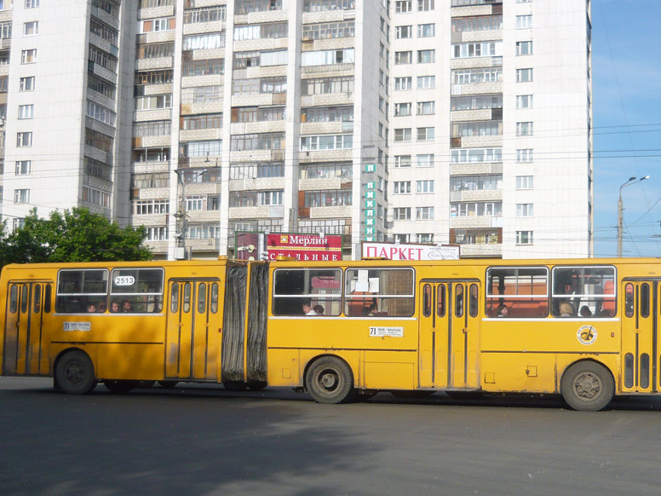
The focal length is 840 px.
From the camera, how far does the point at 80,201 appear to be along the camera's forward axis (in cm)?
6649

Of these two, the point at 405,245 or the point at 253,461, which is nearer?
the point at 253,461

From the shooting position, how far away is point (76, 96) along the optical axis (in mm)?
66876

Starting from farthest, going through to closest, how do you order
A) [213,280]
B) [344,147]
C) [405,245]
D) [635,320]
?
[344,147] → [405,245] → [213,280] → [635,320]

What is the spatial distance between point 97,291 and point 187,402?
12.4ft

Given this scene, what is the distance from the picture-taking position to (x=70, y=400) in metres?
18.8

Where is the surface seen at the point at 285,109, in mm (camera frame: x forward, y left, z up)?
(66916, 3540, 10986)

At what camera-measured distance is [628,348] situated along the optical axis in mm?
16528

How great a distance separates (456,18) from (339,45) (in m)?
11.7

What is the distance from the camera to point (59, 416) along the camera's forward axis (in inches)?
613

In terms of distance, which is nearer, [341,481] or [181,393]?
[341,481]

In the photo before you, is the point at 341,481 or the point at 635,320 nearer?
the point at 341,481

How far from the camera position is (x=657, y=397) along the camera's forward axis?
819 inches

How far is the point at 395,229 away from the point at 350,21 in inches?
689

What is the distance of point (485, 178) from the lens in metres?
69.2

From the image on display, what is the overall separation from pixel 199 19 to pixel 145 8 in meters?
6.45

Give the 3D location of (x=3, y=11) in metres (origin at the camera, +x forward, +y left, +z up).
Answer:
(69.57, 26.70, 19.34)

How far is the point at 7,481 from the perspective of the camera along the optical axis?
9.13 meters

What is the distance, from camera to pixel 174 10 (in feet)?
239

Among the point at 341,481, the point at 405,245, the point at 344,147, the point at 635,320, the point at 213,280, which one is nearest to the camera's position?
the point at 341,481

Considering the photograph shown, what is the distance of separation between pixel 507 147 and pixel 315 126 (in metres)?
15.8

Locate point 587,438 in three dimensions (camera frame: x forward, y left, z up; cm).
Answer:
(1273, -390, -289)

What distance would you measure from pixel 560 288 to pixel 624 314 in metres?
1.36
